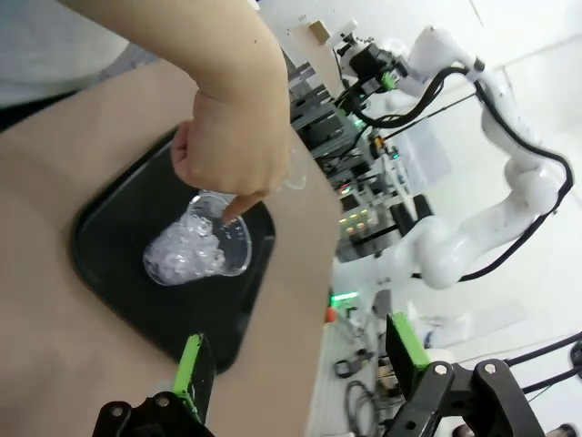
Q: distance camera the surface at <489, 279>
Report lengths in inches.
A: Around 94.0 inches.
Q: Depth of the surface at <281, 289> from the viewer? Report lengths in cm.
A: About 58.4 centimetres from the camera.
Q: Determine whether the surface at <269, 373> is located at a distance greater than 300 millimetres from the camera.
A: yes
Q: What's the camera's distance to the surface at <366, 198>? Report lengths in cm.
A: Close to 281.0 centimetres.
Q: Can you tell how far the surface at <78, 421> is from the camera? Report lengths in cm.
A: Around 22.4 centimetres.
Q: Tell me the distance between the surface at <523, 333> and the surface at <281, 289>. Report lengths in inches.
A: roughly 87.1 inches
